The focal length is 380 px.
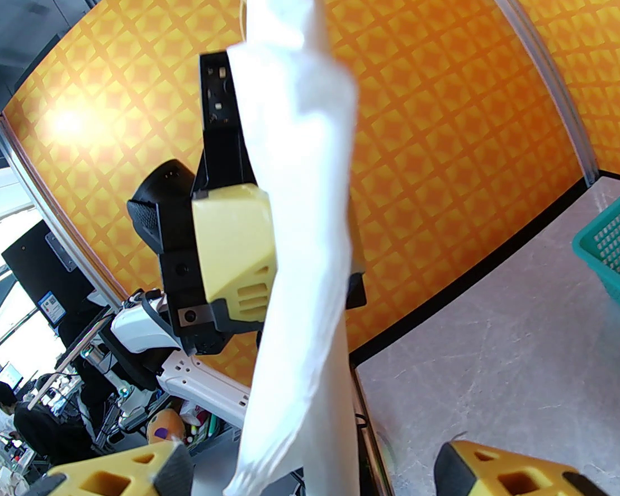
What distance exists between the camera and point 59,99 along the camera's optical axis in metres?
0.57

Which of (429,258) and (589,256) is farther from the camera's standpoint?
(429,258)

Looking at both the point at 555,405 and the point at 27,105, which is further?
the point at 27,105

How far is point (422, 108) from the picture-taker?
65.0 cm

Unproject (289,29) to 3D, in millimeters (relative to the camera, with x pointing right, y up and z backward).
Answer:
(-5, 56, -84)

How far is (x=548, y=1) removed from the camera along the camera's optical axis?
47.2cm

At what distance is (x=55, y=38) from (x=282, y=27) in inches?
117.42

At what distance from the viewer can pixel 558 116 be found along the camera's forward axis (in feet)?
2.16

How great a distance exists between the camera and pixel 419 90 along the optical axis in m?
0.64

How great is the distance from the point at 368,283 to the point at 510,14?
0.66 metres

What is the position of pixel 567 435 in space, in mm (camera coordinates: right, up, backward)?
(300, -210, -308)

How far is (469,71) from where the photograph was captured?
0.63m

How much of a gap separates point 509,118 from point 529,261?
299mm

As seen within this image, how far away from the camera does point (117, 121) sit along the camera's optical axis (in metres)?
0.60

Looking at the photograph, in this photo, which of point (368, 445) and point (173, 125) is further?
point (173, 125)

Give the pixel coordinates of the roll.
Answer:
(306,295)

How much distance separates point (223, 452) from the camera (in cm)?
71.6

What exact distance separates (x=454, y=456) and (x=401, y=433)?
0.48 metres
